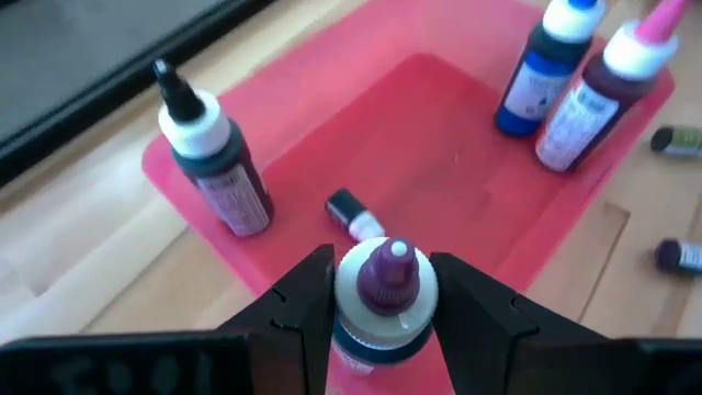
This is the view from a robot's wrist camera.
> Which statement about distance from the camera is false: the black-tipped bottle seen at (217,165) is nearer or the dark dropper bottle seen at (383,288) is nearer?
the black-tipped bottle is nearer
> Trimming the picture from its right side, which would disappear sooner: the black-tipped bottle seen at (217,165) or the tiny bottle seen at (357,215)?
the tiny bottle
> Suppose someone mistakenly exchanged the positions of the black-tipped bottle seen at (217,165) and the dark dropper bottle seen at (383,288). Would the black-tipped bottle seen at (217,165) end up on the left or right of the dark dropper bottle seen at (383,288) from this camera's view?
right
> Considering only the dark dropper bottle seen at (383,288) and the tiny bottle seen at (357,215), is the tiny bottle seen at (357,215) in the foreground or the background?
the background
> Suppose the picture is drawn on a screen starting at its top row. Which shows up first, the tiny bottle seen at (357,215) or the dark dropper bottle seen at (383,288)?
the tiny bottle
